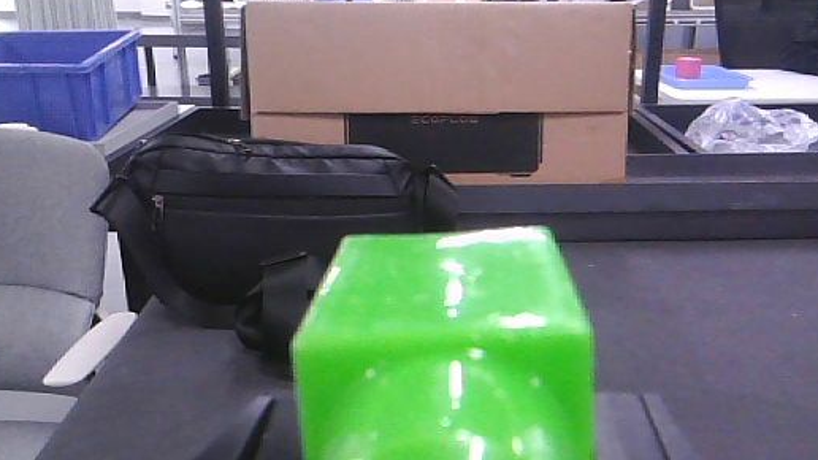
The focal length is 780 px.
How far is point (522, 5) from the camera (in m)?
0.914
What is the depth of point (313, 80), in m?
0.908
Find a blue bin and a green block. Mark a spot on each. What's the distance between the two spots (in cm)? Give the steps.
Blue bin: pixel (43, 78), depth ≈ 141.6 cm
Green block: pixel (443, 352), depth ≈ 8.7 cm
Difference in the image plane ≈ 76.9 cm
Depth difference = 141.6 - 8.7 = 132.9 cm
Straight-line distance = √(difference in the image plane² + depth difference²) = √(76.9² + 132.9²) = 153.5 cm
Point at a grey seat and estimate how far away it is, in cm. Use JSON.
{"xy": [16, 276], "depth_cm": 116.8}
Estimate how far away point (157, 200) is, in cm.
77.2
